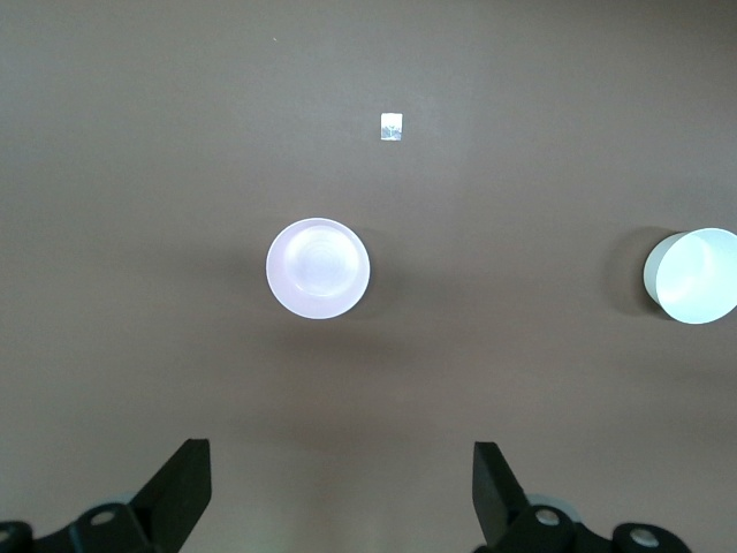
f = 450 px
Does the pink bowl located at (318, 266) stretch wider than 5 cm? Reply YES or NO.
YES.
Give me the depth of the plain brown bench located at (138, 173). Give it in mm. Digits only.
523
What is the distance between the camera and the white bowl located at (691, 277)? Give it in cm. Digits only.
58
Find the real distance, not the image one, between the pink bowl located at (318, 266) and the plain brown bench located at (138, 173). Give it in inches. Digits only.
9
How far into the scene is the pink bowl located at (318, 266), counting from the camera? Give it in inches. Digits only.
22
